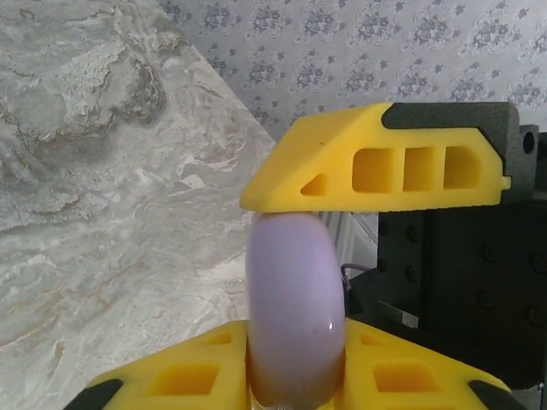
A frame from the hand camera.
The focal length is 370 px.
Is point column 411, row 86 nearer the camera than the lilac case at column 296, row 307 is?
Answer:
no
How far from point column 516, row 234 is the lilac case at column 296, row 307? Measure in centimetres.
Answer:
8 centimetres
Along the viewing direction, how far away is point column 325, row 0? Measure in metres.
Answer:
0.57 metres
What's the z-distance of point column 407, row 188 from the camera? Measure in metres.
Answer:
0.09 metres
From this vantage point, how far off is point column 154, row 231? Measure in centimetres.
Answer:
38 centimetres
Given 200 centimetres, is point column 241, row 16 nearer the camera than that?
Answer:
yes
